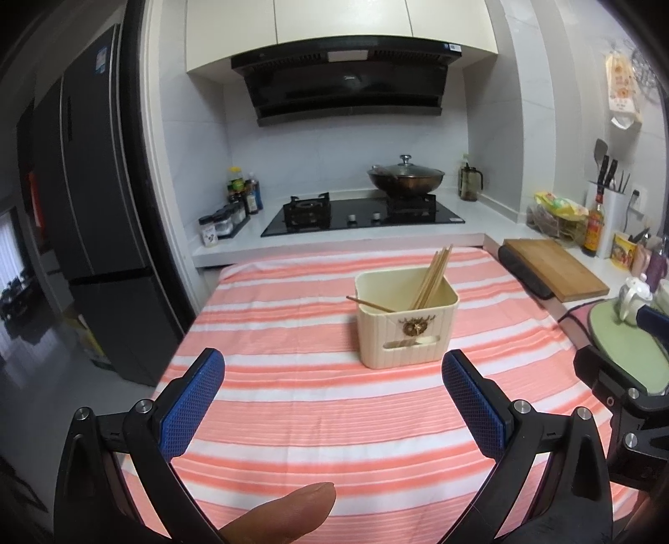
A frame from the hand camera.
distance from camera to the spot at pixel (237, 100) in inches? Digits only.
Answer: 40.6
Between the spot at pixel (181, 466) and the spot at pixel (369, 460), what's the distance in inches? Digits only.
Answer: 11.1
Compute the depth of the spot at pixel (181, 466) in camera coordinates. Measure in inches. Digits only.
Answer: 10.3
